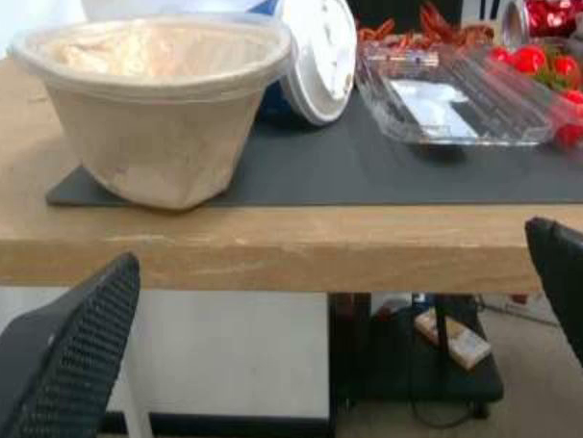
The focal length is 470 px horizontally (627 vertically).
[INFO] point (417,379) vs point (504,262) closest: point (504,262)
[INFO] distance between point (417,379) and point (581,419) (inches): 15.3
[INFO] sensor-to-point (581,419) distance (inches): 43.4
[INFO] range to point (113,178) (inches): 9.3
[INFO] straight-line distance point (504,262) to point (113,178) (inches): 7.4
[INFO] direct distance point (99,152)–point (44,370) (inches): 6.3
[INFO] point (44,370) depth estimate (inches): 3.2
